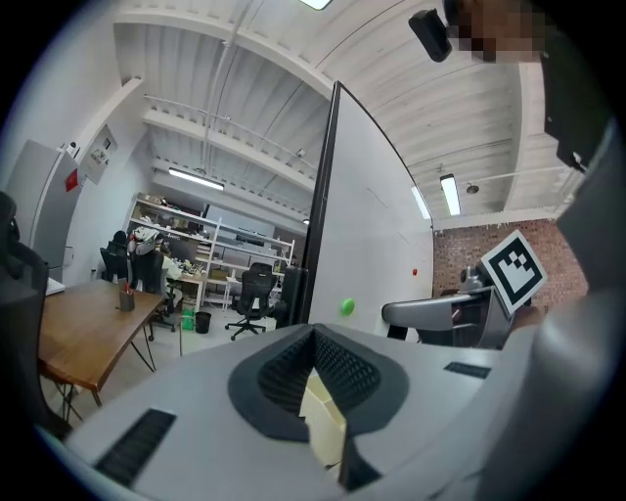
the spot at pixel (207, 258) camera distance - 3.225 m
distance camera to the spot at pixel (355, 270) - 0.315 m
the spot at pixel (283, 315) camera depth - 0.198 m
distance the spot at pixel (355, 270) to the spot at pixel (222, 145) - 3.073 m
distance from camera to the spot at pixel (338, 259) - 0.282 m
